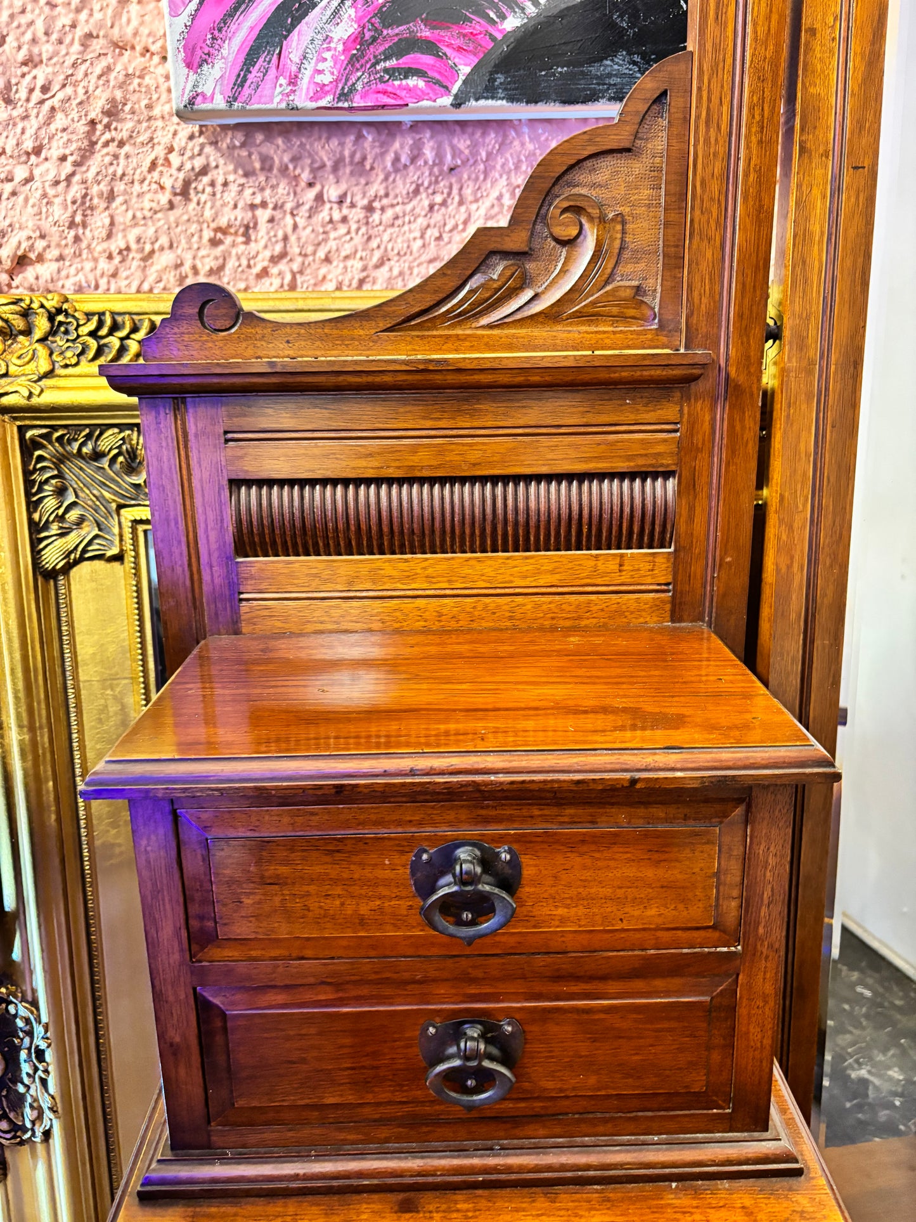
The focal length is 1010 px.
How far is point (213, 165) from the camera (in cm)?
68.0
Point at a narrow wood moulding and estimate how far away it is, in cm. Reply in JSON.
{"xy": [474, 1163], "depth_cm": 48.8}
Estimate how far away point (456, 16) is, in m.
0.637
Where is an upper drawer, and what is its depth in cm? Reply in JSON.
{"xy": [462, 879], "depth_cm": 44.9}
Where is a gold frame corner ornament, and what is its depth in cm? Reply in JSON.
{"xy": [81, 490], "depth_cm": 71.0}
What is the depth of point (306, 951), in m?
0.468
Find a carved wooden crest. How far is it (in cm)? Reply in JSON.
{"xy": [512, 271], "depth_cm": 58.1}
